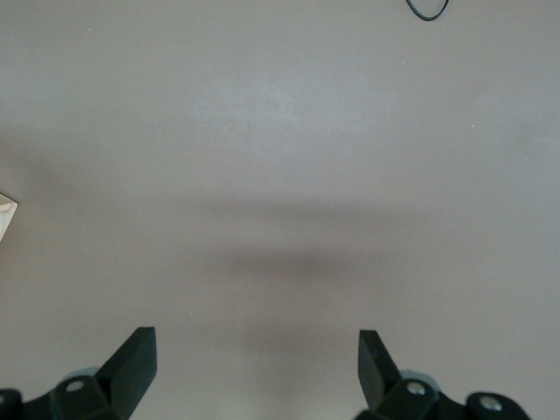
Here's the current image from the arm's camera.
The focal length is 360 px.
what is distance between the spot at pixel 137,41 and the spot at pixel 350,372
A: 42.0 cm
B: 67.0 cm
B: 67.0 cm
Estimate depth: the spot at pixel 137,41.
A: 107.7 cm
B: 53.2 cm
B: 53.2 cm
depth of the spot at pixel 274,25
A: 52.2 cm
B: 102.0 cm
A: 52.2 cm
How far does the camera sit from the spot at pixel 432,371?
A: 67.9 cm
B: 112.9 cm
A: 67.9 cm
Estimate the distance between the camera and the spot at pixel 350,372.
A: 67.2 cm
B: 106.2 cm
A: 67.2 cm
From this vantage point, how far off is the spot at pixel 219,172?
A: 104.7 cm
B: 56.4 cm
B: 56.4 cm
From the spot at pixel 136,377, how far is the spot at pixel 274,25?
A: 94.1 cm
B: 51.9 cm
C: 28.6 cm
B: 51.9 cm
